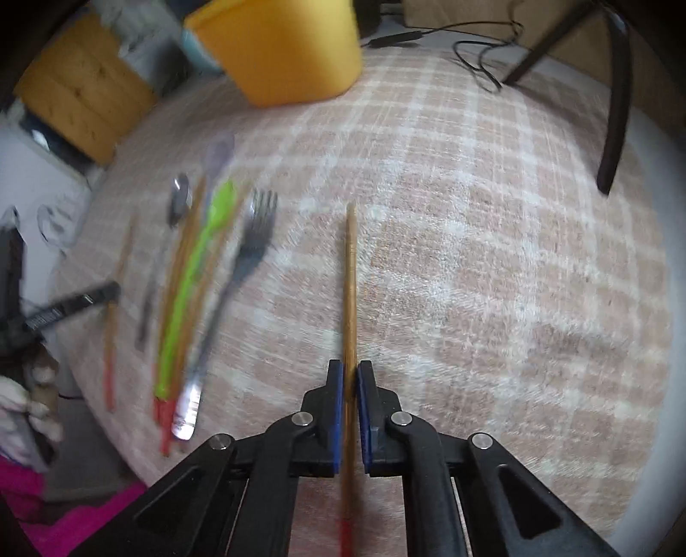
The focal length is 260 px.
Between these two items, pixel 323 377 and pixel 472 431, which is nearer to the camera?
pixel 472 431

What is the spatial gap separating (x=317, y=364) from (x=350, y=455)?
0.05m

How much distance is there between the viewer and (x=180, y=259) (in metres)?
0.19

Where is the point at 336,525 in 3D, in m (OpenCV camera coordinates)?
(-0.005, 0.132, 0.111)

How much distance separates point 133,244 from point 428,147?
308 mm

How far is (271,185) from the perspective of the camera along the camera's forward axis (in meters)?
0.18

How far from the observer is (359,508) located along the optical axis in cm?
11.1

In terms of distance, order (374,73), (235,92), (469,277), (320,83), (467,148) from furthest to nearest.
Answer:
(235,92) > (374,73) > (320,83) > (467,148) > (469,277)

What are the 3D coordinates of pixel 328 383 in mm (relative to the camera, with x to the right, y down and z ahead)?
(-7, 34, 102)

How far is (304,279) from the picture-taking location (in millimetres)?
155

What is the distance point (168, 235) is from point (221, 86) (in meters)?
0.30

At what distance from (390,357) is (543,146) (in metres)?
0.20

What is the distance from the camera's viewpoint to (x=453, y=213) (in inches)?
5.61

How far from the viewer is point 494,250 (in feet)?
0.43

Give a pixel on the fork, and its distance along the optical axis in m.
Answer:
(253,244), 0.170 m

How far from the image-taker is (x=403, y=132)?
168 millimetres

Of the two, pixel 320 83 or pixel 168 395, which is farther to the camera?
pixel 320 83

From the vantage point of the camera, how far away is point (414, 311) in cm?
13.4
